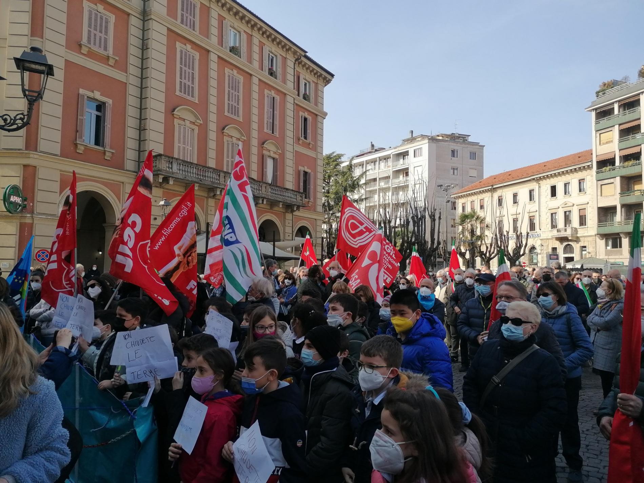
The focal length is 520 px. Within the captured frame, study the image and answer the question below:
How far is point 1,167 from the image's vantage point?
17938 mm

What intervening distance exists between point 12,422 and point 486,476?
2.08 metres

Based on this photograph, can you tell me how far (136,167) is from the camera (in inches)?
873

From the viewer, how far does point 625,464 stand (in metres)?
3.14

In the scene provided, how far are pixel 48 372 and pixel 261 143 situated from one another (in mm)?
26539

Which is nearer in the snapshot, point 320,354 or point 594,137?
point 320,354

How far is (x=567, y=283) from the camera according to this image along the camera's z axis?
870 centimetres

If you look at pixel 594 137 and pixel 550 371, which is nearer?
pixel 550 371

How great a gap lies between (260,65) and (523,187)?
39460 millimetres

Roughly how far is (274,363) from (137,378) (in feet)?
3.62

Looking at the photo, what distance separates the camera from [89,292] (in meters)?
6.79

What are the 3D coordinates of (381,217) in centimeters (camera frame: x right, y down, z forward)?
(601, -243, 5288)

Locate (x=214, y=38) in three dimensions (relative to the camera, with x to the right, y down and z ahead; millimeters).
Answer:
(-5307, -9965, 25750)

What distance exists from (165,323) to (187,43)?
21844 millimetres

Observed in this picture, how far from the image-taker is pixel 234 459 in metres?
3.37

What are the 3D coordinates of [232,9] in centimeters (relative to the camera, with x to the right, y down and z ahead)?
(-457, -1182, 2667)

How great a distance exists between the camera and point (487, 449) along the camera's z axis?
8.59 ft

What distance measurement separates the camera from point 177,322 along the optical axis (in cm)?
583

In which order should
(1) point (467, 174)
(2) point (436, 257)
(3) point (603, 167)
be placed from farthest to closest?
(1) point (467, 174) → (3) point (603, 167) → (2) point (436, 257)

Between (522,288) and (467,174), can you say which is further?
(467,174)

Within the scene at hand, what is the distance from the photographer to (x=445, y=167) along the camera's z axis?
246 ft

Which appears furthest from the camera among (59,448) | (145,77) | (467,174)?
(467,174)

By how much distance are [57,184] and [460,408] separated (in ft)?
64.0
